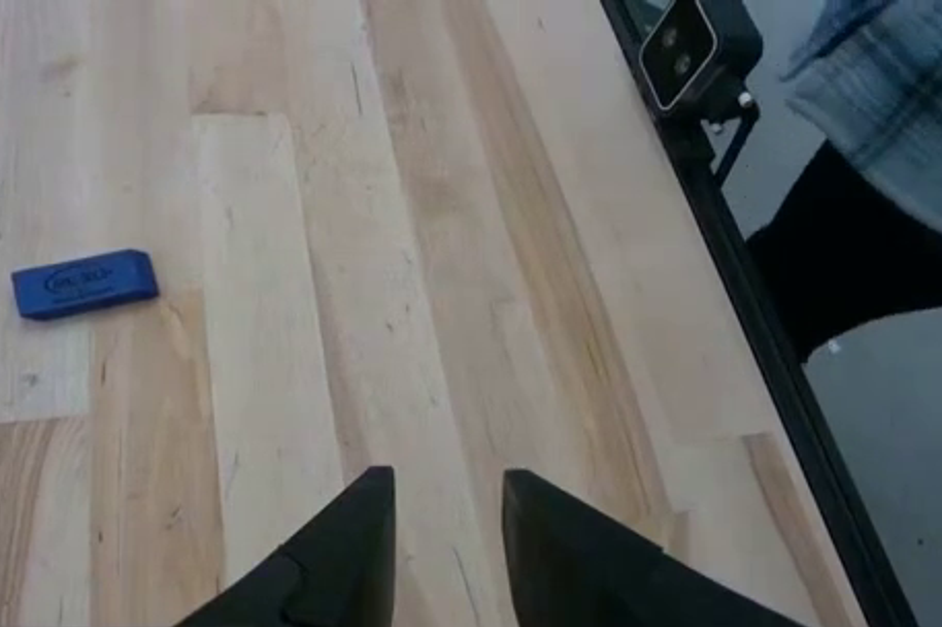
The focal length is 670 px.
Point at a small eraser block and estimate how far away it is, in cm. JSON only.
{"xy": [87, 285], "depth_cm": 24.8}
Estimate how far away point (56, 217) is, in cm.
26.5
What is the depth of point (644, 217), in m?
0.313
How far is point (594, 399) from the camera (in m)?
0.269
